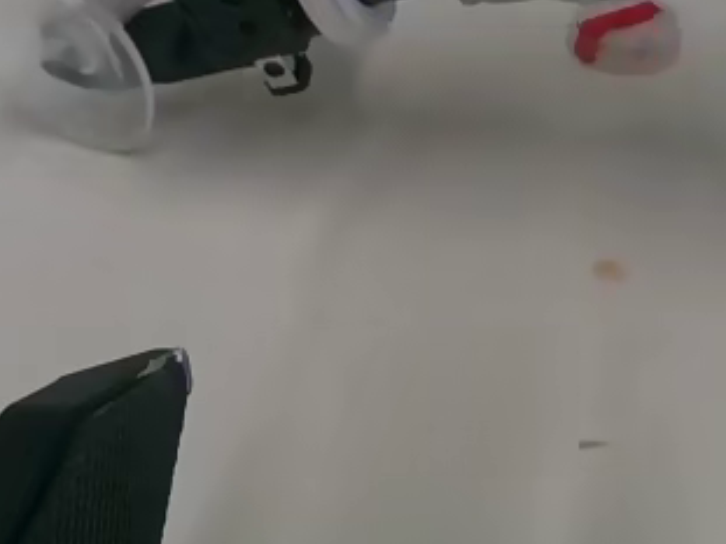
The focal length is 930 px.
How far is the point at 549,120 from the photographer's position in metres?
0.312

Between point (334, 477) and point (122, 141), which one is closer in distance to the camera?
point (334, 477)

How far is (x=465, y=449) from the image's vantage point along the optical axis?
21.5 centimetres

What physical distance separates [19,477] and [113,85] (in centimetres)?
24.0

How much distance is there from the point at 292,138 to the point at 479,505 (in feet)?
0.492

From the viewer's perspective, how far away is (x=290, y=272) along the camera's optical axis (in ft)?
0.859

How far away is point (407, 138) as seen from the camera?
1.004 feet

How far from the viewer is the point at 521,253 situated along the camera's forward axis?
263 mm

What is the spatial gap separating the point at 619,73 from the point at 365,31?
11.7 centimetres

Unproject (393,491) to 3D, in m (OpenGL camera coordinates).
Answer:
(0.007, -0.050, -0.208)

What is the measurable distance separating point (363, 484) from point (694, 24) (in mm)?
242

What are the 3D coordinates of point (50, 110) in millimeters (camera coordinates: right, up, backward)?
(-102, 53, -312)

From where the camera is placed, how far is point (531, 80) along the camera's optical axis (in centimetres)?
33.1

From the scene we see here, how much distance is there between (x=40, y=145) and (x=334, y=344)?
137 mm

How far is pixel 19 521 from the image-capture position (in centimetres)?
6.7

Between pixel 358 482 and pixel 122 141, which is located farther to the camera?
pixel 122 141

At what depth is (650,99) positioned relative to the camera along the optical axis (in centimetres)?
31.9

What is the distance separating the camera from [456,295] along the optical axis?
0.827ft

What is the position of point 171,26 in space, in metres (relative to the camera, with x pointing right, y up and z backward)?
(-0.056, 0.072, -0.279)
